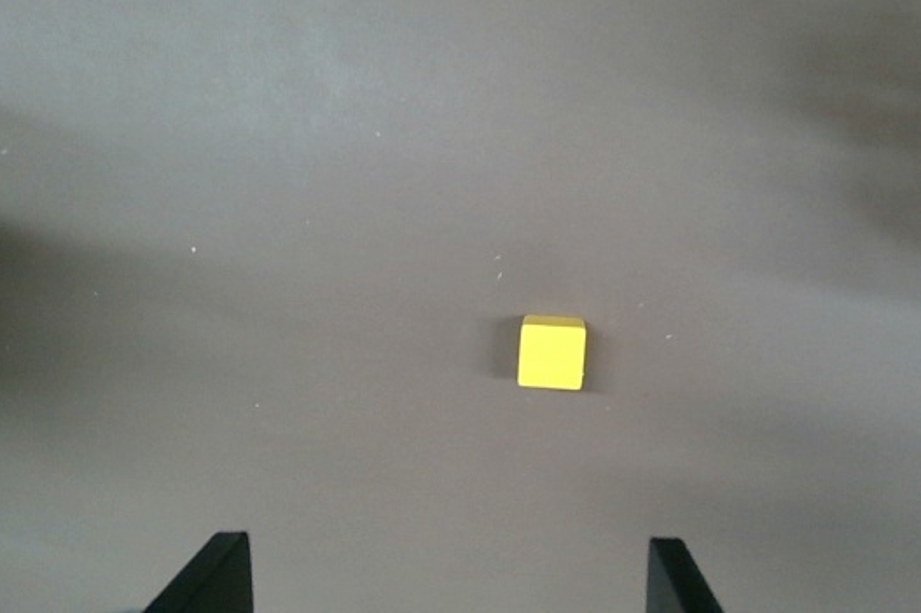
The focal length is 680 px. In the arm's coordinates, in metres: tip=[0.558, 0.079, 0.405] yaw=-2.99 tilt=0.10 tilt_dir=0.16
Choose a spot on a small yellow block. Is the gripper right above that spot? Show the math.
Small yellow block: pixel (553, 341)
Going straight down, the gripper lands at: (528, 330)
Error right in the picture ≈ 0.019 m
Error up in the picture ≈ -0.009 m
Picture right, in the arm's axes = (cos(yaw), sin(yaw)) = (cos(-2.99), sin(-2.99)) = (-0.989, -0.151)
Picture up, in the arm's axes = (-sin(yaw), cos(yaw)) = (0.151, -0.989)
Move = error right × picture right + error up × picture up = 0.019 × (-0.989, -0.151) + (-0.009) × (0.151, -0.989) = (-0.020, 0.006) m
Goal = tip + move = (0.558, 0.079) + (-0.020, 0.006) = (0.538, 0.085) m
Length of the move = √((-0.020)² + 0.006²) = 0.021 m
Lined up (within 0.02 m)? 0.021 ≥ 0.02, so no
